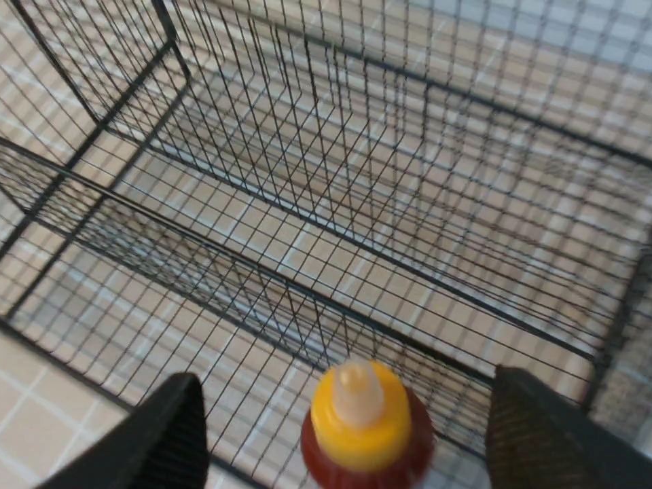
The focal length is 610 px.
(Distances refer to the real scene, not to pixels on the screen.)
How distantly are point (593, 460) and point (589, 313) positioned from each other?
0.360 metres

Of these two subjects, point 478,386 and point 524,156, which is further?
point 524,156

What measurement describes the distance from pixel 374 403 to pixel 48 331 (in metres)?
0.351

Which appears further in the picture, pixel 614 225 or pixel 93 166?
pixel 93 166

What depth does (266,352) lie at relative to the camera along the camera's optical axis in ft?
1.421

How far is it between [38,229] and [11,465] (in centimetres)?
18.8

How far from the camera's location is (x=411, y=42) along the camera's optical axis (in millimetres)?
550

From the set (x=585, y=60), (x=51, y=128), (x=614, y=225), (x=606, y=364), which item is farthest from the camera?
(x=51, y=128)

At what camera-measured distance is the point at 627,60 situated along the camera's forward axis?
1.619ft

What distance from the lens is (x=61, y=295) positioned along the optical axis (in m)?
0.478

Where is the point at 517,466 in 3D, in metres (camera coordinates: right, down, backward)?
(0.031, 0.037, -0.101)

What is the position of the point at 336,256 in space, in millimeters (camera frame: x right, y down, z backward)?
(8, 9, -462)

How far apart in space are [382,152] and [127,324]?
23.9 centimetres

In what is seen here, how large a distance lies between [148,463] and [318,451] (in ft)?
0.457

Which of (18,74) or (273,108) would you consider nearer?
(273,108)

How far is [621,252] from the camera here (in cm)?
42.9

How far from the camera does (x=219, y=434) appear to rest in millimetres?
412

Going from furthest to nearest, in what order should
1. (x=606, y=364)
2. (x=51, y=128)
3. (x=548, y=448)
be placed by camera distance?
(x=51, y=128) > (x=606, y=364) > (x=548, y=448)

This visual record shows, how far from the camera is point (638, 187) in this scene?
0.445 meters

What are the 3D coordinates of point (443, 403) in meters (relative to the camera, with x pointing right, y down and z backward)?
(0.075, 0.103, -0.395)

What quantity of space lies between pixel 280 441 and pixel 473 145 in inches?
10.65

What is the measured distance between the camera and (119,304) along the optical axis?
466 mm

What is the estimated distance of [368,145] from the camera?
0.499m
